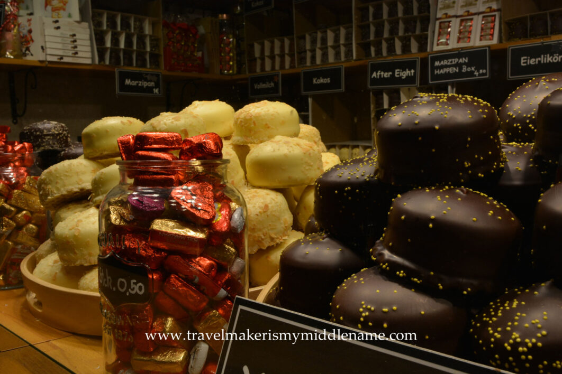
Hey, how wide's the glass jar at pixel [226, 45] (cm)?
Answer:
Roughly 4.6 centimetres.
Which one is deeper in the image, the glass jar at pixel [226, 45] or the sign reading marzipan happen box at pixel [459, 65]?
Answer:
The glass jar.
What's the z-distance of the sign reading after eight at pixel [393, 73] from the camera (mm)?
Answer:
Roughly 1424 millimetres.
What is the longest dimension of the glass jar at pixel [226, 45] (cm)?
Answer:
Roughly 16.4 centimetres.
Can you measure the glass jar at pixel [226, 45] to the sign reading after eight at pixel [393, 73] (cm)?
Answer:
Roughly 70.9 centimetres.
